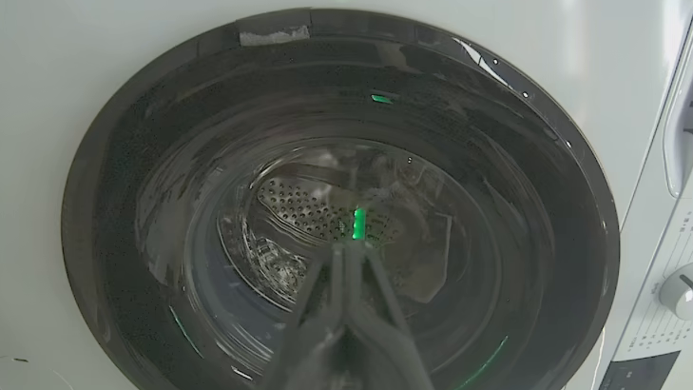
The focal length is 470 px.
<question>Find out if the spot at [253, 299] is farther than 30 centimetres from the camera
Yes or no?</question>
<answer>yes</answer>
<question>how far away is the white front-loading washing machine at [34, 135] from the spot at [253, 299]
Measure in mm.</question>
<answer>approx 253 millimetres</answer>
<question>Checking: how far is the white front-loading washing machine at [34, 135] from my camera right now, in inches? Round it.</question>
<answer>It's roughly 16 inches from the lens.</answer>
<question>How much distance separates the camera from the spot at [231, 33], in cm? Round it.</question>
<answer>35 centimetres, roughly.</answer>
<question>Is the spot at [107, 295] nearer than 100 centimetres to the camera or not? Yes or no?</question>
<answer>yes</answer>
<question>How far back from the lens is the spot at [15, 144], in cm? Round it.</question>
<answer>Maybe 41 centimetres.</answer>
